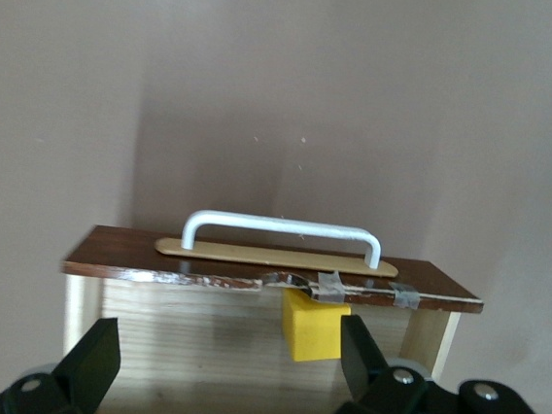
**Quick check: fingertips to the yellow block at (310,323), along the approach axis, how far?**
13.2 centimeters

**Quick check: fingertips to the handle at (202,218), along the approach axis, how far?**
13.5 centimeters

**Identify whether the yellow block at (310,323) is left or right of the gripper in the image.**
right

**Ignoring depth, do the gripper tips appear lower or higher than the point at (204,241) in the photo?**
lower

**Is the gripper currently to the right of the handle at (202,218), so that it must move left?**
yep

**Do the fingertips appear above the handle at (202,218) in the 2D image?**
nope

